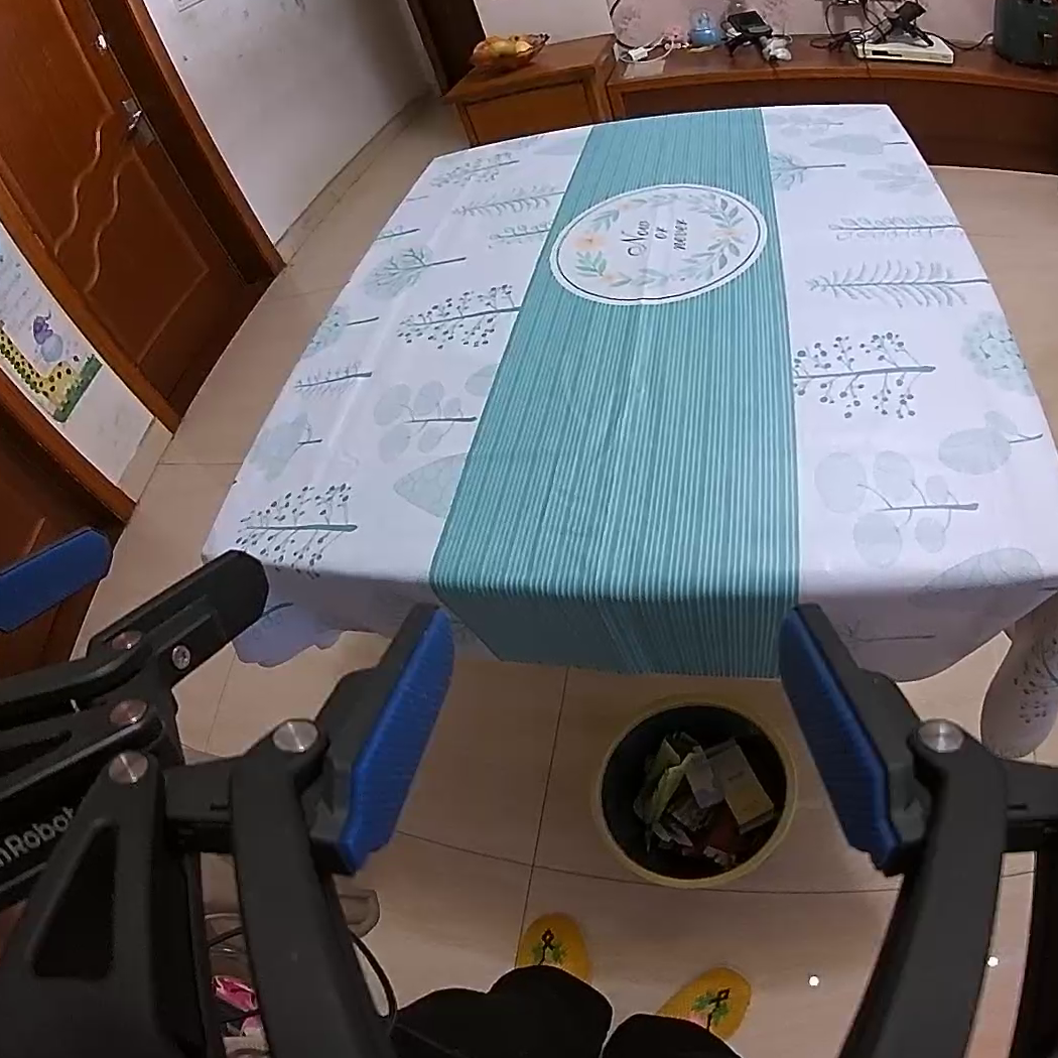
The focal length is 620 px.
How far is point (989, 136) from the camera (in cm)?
154.5
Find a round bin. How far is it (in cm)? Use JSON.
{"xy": [711, 723], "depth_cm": 72.4}
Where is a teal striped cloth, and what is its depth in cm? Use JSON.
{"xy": [622, 523], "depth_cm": 37.4}
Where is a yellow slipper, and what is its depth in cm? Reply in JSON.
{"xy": [554, 941], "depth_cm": 67.2}
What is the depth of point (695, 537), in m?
0.357
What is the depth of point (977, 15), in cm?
149.7
